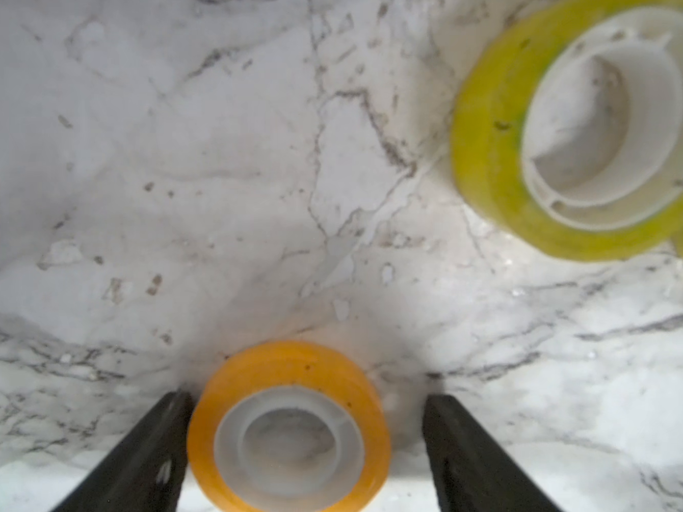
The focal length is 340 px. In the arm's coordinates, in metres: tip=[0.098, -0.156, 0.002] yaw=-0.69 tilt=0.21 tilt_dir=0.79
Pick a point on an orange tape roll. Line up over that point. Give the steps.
Orange tape roll: pixel (294, 383)
Where the gripper would land: (307, 410)
Offset right in the image ≈ -0.004 m
Offset up in the image ≈ 0.017 m
Image right, in the arm's axes = (cos(yaw), sin(yaw)) = (cos(-0.69), sin(-0.69)) = (0.771, -0.637)
Image up, in the arm's axes = (-sin(yaw), cos(yaw)) = (0.637, 0.771)
Move = offset right * image right + offset up * image up = -0.004 * (0.771, -0.637) + 0.017 * (0.637, 0.771) = (0.008, 0.016) m
Goal = tip + move = (0.098, -0.156) + (0.008, 0.016) = (0.106, -0.140) m
Distance to move = sqrt(0.008^2 + 0.016^2) = 0.018 m
Lined up already (within 0.02 m)? 0.018 < 0.02, so yes
